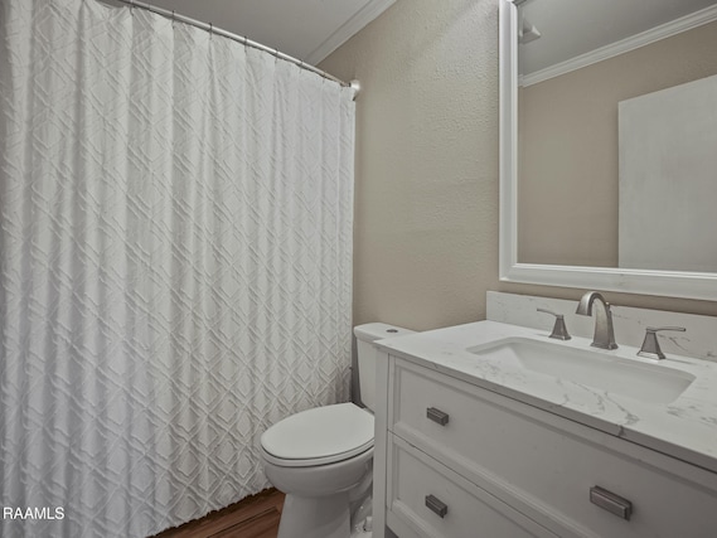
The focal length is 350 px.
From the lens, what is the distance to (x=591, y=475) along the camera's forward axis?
1.83ft

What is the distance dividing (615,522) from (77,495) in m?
1.55

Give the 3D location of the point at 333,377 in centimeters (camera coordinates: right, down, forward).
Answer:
(-13, 57, 185)

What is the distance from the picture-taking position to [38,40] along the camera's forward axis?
1.11 m

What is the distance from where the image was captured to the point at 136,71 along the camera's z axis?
126 cm

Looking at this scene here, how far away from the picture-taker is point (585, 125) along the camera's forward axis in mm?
1088

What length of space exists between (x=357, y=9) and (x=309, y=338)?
1696mm

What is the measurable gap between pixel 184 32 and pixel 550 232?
1.52 m

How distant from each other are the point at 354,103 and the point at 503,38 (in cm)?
88

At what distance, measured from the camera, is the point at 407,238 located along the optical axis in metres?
1.66

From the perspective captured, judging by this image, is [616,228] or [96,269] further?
[96,269]

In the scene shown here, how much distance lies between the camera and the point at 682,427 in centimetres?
51

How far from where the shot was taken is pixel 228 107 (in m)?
1.46

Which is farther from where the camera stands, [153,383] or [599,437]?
[153,383]

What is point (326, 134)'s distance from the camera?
1.79m

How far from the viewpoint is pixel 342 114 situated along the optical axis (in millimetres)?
1870

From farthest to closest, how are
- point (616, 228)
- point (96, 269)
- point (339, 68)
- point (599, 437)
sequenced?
point (339, 68) → point (96, 269) → point (616, 228) → point (599, 437)

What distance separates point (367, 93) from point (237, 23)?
821 millimetres

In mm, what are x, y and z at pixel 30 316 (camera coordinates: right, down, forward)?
(-1038, 152, 1111)

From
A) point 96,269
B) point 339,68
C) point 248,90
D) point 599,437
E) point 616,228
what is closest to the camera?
point 599,437

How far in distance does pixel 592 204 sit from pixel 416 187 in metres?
0.72

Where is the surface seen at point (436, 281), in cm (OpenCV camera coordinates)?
(34, 5, 153)
